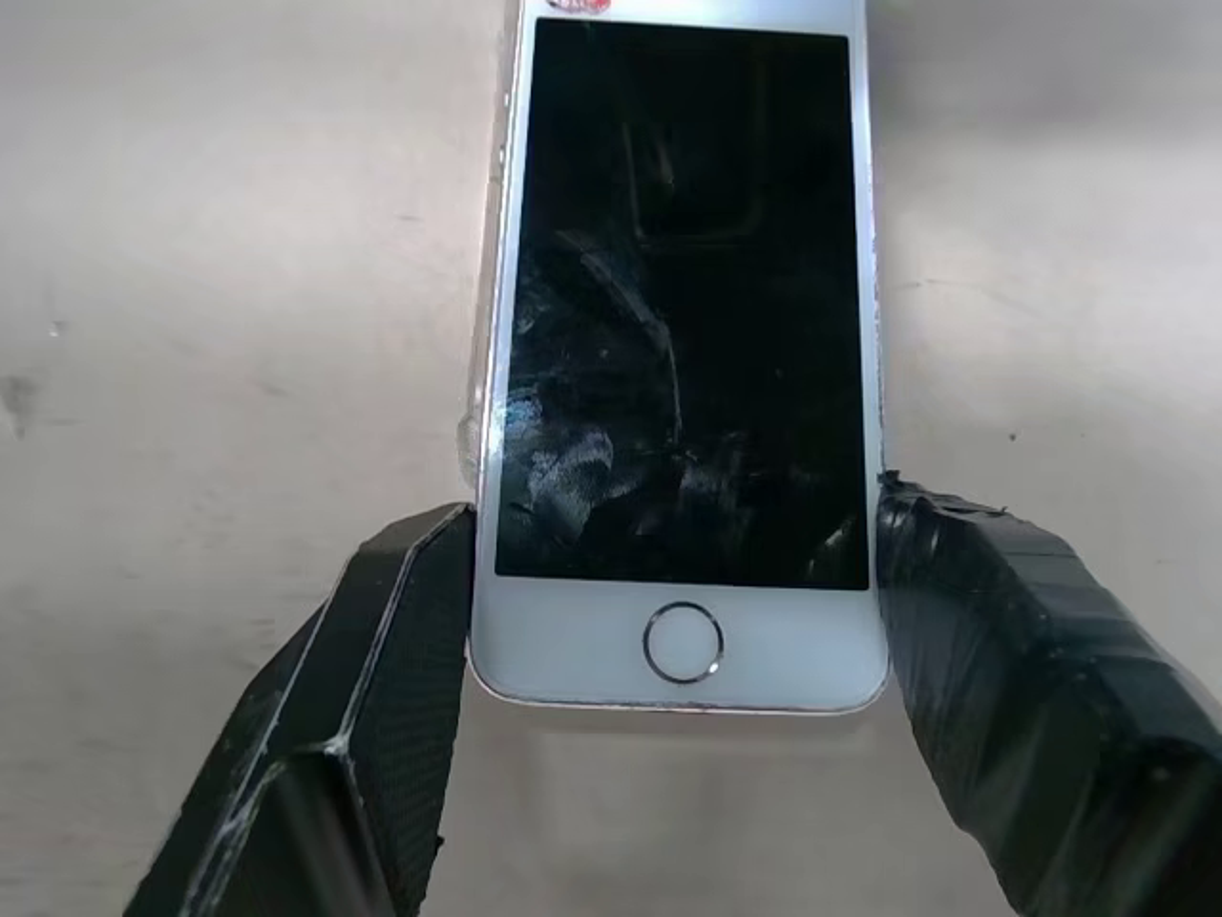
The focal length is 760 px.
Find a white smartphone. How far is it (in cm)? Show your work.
Location: (680, 459)
Edges: (487, 356), (877, 356)
Size in the image = 877 − 487 = 390 px
Real size ≈ 5.4 cm
Depth = focal length × real size / size in the image = 760 × 5.4 / 390 = 10.5 cm
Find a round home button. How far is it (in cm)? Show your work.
Location: (684, 640)
Edges: (683, 602), (683, 684)
Size in the image = 684 − 602 = 82 px
Real size ≈ 1.0 cm
Depth = focal length × real size / size in the image = 760 × 1.0 / 82 = 9.3 cm
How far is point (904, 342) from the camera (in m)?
0.117
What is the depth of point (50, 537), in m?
0.106
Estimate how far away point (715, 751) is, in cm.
10.3
